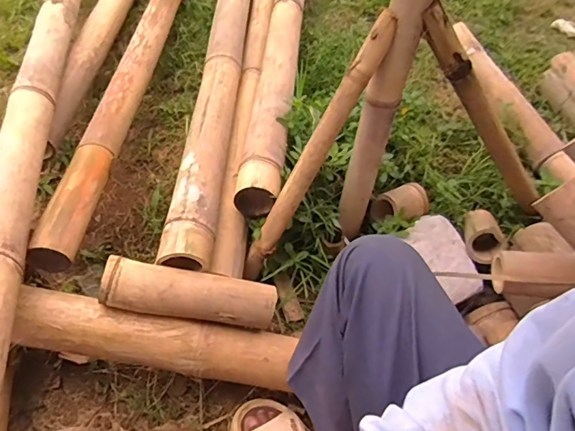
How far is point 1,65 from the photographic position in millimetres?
1163

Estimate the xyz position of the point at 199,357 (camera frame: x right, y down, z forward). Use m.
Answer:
(-0.138, 0.221, 0.704)

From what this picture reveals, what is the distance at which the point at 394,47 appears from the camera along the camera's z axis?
2.233 feet

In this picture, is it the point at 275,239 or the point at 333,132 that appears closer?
the point at 333,132

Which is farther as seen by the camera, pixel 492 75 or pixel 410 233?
pixel 492 75

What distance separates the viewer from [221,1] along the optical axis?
1179 millimetres

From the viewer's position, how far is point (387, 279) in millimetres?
517

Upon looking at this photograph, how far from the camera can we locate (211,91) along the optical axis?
94.7 centimetres

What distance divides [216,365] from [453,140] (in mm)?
787

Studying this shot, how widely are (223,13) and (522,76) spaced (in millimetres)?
874

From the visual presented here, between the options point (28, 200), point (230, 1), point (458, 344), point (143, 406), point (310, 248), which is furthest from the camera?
point (230, 1)

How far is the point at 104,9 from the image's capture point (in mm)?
1150

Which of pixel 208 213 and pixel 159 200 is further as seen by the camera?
pixel 159 200

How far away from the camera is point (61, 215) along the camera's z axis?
72.1 centimetres

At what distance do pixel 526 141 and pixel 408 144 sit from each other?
10.12 inches

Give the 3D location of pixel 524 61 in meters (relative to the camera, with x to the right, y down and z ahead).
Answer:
(0.701, -0.457, 1.395)

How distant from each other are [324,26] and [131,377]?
3.551 ft

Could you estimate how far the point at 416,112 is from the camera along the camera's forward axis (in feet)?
3.869

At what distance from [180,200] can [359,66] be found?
0.364m

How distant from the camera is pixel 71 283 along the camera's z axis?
2.791 feet

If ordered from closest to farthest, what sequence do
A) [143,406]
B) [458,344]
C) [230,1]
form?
[458,344] → [143,406] → [230,1]

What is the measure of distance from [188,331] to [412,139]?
72.2 centimetres

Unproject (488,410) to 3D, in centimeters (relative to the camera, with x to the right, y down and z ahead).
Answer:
(17.0, 16.6, 39.8)
